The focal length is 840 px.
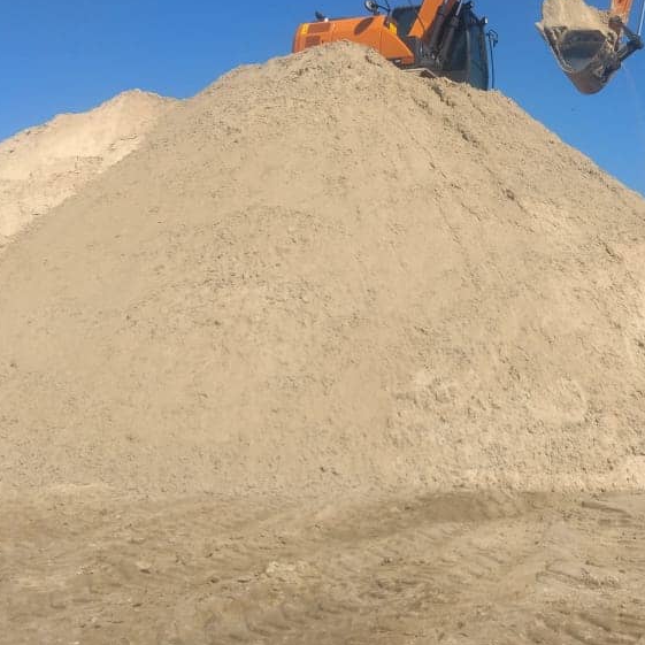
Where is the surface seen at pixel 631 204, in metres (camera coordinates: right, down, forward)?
(3.97, -1.52, 10.72)

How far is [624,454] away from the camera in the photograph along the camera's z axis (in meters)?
7.52

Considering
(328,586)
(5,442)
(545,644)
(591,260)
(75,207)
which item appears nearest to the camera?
(545,644)

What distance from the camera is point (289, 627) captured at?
14.8 ft

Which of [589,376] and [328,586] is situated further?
[589,376]

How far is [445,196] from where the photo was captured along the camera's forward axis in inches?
375

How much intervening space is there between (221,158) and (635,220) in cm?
506

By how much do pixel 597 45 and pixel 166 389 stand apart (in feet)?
21.7

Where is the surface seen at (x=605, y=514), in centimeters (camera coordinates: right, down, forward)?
(228, 155, 669)

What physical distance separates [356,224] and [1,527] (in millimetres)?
4737

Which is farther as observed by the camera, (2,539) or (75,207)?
(75,207)

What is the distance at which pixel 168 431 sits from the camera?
289 inches

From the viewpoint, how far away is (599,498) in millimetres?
7097

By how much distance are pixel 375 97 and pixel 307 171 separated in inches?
69.3

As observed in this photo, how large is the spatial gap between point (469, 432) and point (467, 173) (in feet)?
12.4

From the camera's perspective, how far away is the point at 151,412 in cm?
748

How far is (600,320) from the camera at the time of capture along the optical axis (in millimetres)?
8470

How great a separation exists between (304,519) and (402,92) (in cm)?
649

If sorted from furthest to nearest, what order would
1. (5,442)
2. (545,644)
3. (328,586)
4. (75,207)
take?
(75,207)
(5,442)
(328,586)
(545,644)

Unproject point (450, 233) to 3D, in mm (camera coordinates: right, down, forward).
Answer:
(1392, -964, 9123)

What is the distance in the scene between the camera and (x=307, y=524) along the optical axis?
6248 mm

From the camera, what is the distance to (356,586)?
5.10 metres
